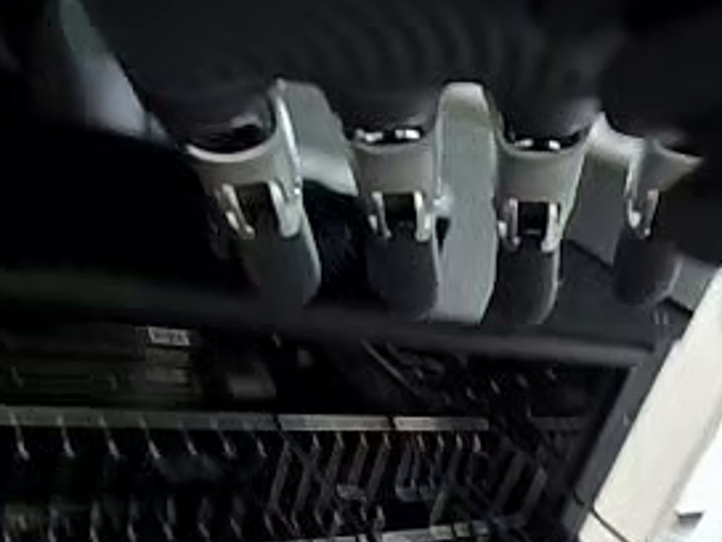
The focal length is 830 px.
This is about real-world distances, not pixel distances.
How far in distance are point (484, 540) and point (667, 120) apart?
20.35 inches

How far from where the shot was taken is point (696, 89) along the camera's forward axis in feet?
0.214

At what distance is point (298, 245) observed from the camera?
0.173 meters

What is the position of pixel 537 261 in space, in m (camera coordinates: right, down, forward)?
(0.036, -0.003, 0.173)

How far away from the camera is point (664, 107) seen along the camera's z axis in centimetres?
6.9

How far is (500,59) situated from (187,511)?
418 millimetres

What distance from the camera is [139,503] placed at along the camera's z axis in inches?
17.62

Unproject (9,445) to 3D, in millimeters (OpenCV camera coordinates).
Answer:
(-157, 82, 411)

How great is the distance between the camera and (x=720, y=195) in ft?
0.223

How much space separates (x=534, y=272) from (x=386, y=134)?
43 millimetres

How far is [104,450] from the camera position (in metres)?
0.431

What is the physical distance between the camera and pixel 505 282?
0.589 ft

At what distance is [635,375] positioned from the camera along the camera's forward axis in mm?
544

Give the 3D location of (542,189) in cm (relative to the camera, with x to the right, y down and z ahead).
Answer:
(3.3, -1.5, 15.6)

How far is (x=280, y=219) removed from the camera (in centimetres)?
16.4
